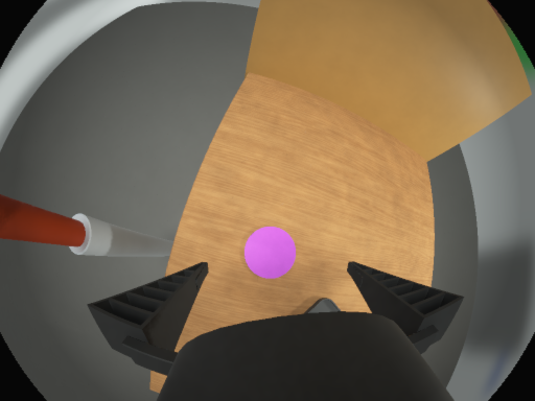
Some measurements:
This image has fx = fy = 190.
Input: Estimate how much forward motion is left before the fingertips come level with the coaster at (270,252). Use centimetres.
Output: 20.3 cm.
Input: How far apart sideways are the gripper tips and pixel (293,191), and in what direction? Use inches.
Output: Roughly 1.8 in right for pixel (293,191).
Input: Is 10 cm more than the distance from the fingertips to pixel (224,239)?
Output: No
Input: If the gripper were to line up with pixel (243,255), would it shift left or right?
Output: left
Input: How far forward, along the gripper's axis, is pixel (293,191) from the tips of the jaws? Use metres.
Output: 0.269 m along the approach axis.
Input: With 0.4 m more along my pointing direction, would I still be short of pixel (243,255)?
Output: No
